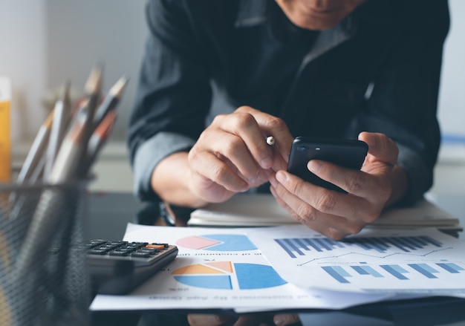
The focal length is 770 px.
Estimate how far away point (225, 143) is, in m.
0.806
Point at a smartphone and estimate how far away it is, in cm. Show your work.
Location: (327, 154)
Edges: (289, 160), (367, 151)
Size in the image = √((367 − 289)² + (160 − 151)²) = 79 px
Real size ≈ 7.6 cm
Distance from the camera = focal length × real size / size in the image = 770 × 7.6 / 79 = 74.1 cm
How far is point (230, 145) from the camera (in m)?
0.798
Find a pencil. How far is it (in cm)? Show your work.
Location: (51, 200)
Edges: (18, 281), (84, 114)
Size in the image = √((84 − 18)² + (281 − 114)²) = 180 px
Real size ≈ 11.5 cm
Distance from the camera = focal length × real size / size in the image = 770 × 11.5 / 180 = 49.2 cm
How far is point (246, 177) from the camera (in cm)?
82.2
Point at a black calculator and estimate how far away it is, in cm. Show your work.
Location: (125, 263)
Edges: (89, 271), (177, 253)
Size in the image = √((177 − 89)² + (271 − 253)²) = 90 px
Real size ≈ 7.3 cm
Distance from the camera = focal length × real size / size in the image = 770 × 7.3 / 90 = 62.5 cm
